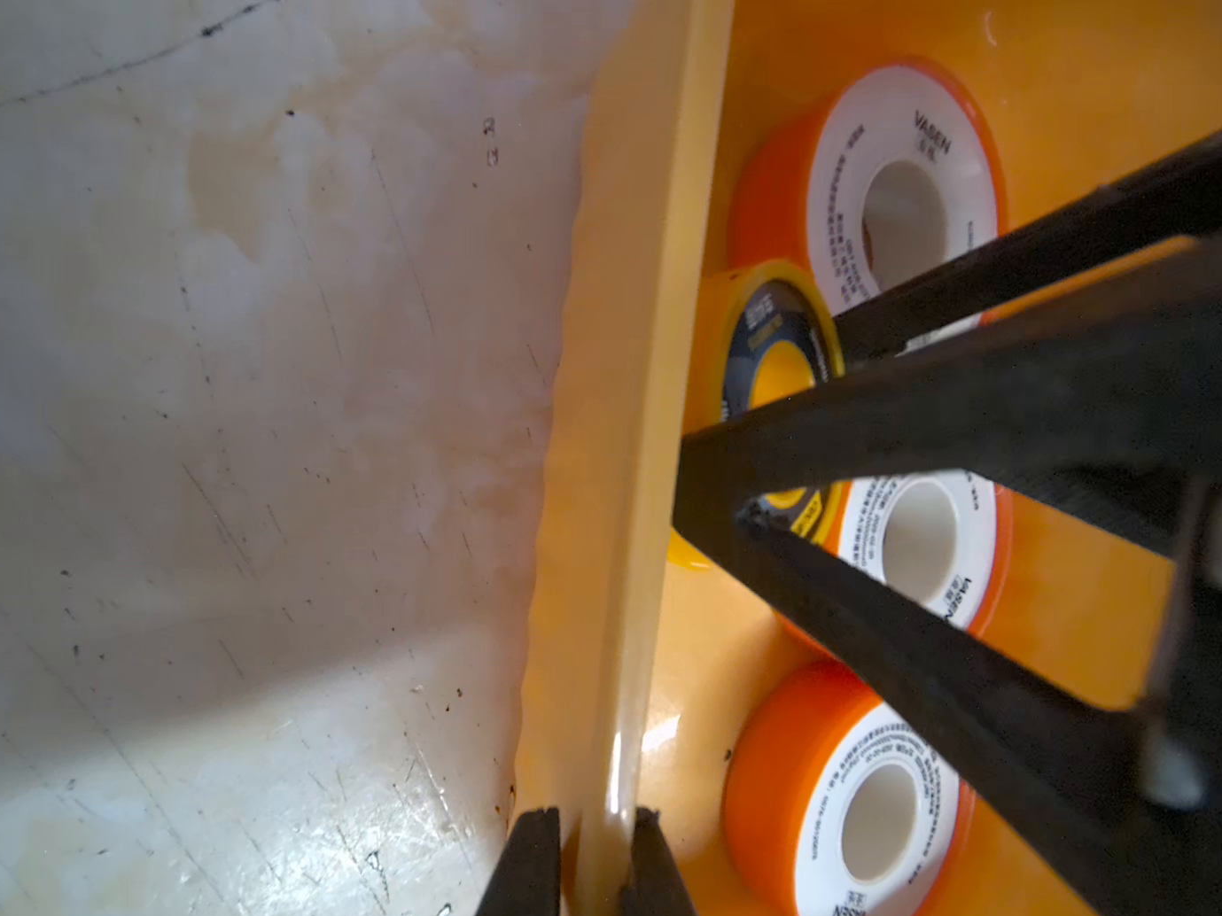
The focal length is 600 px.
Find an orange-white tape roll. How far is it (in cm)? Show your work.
Location: (846, 803)
Endpoints: (746, 725), (926, 900)
Span in pixels = sqrt((926 - 746)^2 + (900 - 725)^2) = 251 px
Actual span ≈ 6.9 cm
Distance from the camera = focal length * actual span / span in pixels = 600 * 6.9 / 251 = 16.5 cm
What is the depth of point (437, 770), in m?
0.131
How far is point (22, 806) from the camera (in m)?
0.100
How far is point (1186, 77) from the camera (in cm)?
13.4
